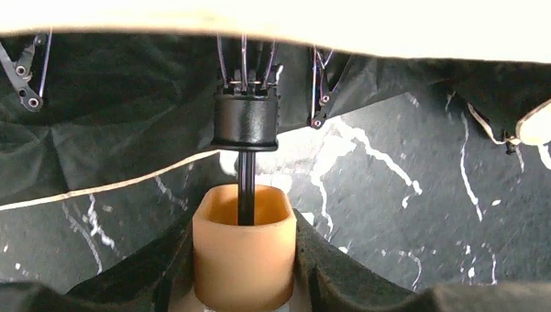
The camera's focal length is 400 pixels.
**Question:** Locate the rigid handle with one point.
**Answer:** (241, 270)

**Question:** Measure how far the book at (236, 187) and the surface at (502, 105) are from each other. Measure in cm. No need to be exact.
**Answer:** Not in frame.

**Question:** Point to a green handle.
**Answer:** Not in the image.

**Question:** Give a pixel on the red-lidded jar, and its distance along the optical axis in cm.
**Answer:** No red-lidded jar visible.

